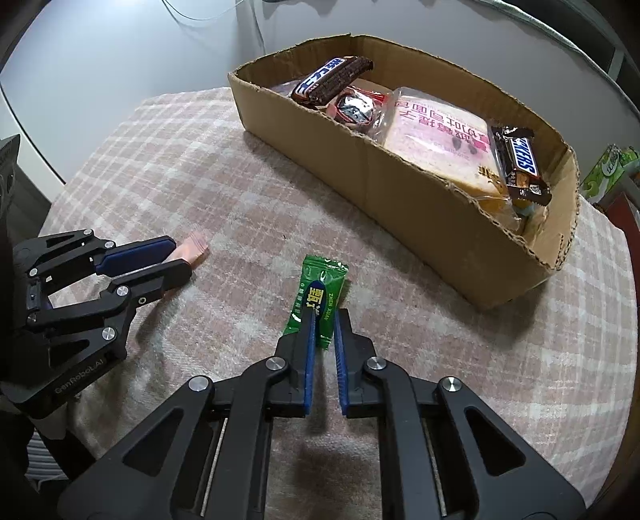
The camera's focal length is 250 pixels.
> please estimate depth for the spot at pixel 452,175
11.6 cm
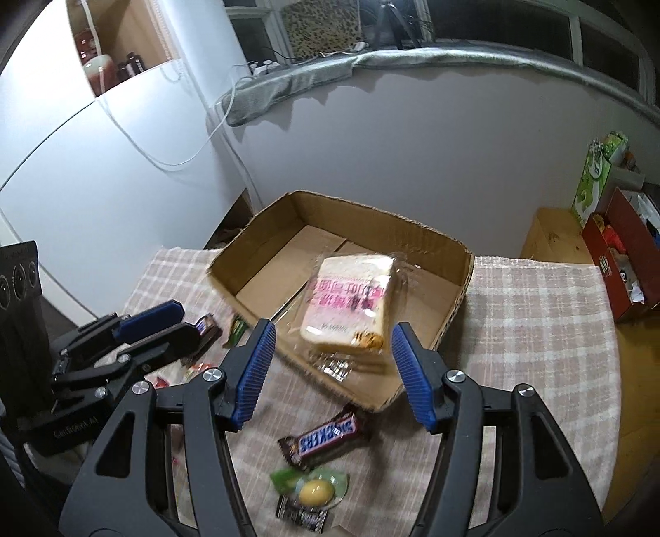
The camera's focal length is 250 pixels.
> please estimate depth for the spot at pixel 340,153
65.4 cm
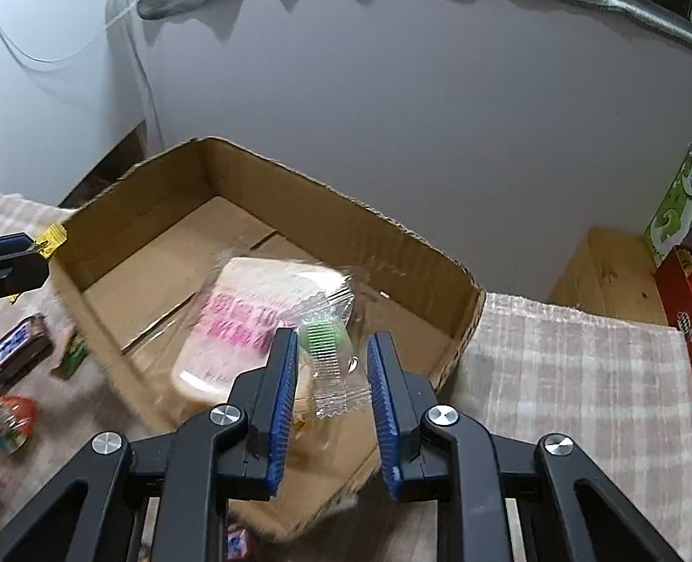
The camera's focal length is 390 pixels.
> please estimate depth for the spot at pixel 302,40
52.9 cm
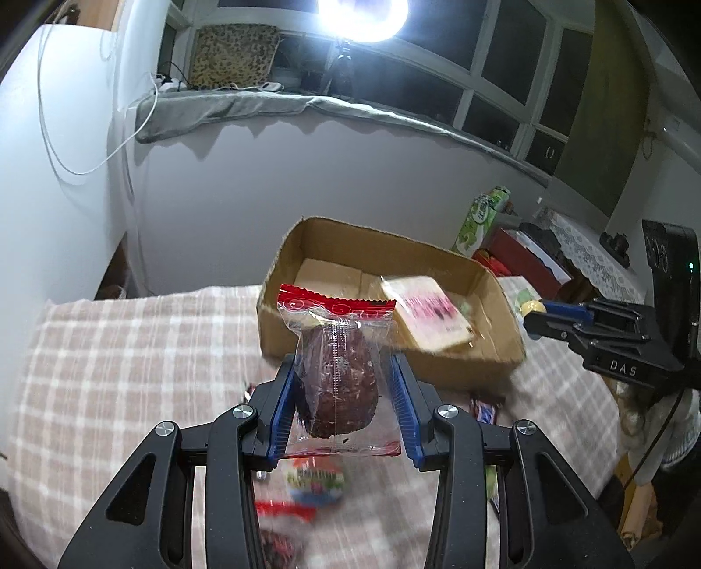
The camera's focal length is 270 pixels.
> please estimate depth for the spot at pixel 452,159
72.1 cm
